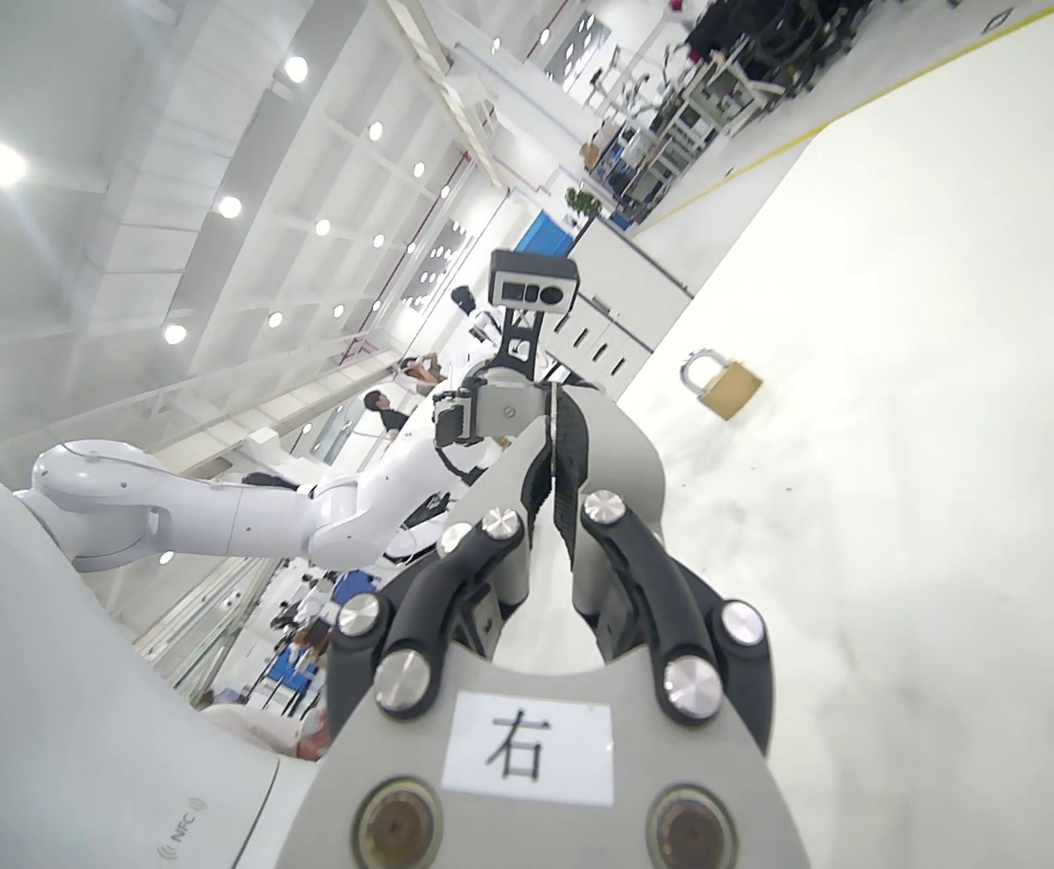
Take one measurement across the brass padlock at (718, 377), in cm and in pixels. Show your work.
Actual size ~ 4.3 cm
Edge pixels: (699, 402), (733, 359)
Size in pixels = sqrt((733 - 699)**2 + (402 - 359)**2) = 55 px
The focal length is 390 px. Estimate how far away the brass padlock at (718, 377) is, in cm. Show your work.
Distance = focal length * actual size / size in pixels = 390 * 4.3 / 55 = 30.5 cm
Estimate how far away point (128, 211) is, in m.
2.45
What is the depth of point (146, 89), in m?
2.06
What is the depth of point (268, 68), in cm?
266.5
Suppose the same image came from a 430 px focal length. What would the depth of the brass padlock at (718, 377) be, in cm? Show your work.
Distance = focal length * actual size / size in pixels = 430 * 4.3 / 55 = 33.6 cm
